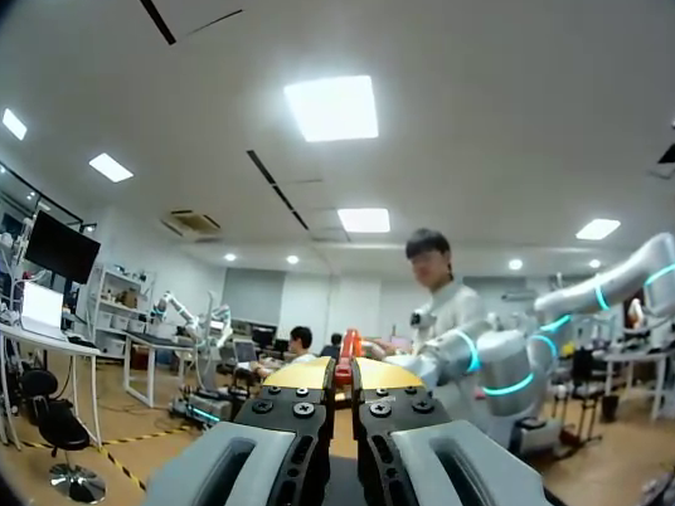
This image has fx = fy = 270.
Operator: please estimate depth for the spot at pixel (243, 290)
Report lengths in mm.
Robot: 5523
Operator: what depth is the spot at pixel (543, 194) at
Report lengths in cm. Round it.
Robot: 228
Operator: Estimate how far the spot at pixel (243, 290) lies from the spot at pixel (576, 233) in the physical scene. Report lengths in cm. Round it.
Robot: 643
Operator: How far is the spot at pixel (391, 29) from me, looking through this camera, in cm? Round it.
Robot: 107
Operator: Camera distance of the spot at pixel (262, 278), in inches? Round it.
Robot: 218
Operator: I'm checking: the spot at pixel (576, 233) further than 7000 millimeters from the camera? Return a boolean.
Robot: False
